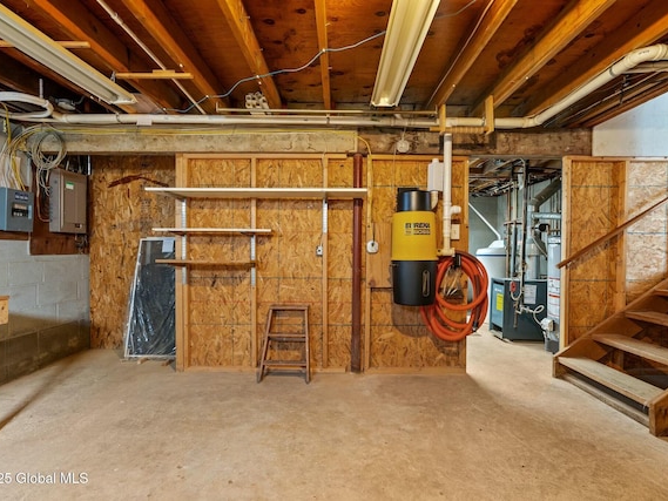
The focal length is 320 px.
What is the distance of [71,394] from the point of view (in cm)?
273

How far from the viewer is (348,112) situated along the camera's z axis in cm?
277

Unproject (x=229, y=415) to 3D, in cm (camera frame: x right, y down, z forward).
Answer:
(-76, 121, 238)

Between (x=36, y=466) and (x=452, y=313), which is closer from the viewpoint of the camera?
(x=36, y=466)

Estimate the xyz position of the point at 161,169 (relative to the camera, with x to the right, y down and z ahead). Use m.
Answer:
(-2.08, -0.98, 3.96)

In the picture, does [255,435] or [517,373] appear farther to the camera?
[517,373]

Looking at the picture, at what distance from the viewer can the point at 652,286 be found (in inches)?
124

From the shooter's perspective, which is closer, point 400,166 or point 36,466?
point 36,466

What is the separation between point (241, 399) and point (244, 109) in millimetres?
2416

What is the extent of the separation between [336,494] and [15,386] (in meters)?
3.06

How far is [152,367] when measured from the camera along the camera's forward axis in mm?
3362

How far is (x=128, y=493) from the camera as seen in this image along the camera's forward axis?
166 cm

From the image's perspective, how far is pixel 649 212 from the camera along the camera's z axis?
3078 mm

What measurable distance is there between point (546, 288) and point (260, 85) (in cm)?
427

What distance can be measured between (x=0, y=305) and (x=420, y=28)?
306cm

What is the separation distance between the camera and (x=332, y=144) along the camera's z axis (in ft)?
10.2

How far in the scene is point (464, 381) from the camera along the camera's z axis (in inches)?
118

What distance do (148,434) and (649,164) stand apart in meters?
4.96

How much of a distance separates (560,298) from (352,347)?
2246 mm

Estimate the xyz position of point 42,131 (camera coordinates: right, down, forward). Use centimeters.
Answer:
(-278, -114, 318)

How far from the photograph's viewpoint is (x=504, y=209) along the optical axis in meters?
6.65
